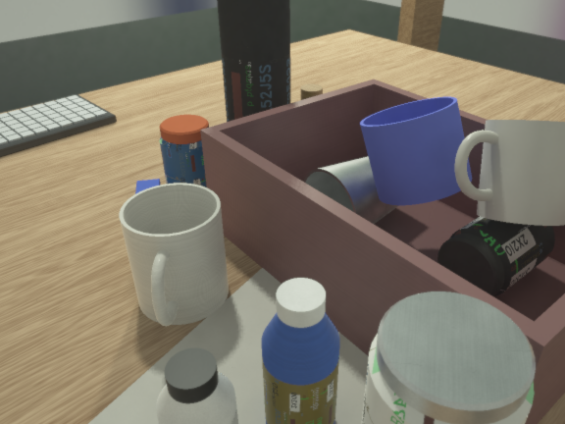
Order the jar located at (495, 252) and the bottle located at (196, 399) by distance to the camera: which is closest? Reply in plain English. The bottle, I think.
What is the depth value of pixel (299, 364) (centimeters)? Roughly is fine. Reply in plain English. It's 31 cm away.
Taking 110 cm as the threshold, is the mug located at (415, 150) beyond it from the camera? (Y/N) N.
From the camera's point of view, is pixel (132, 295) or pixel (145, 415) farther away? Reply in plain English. Pixel (132, 295) is the more distant one.
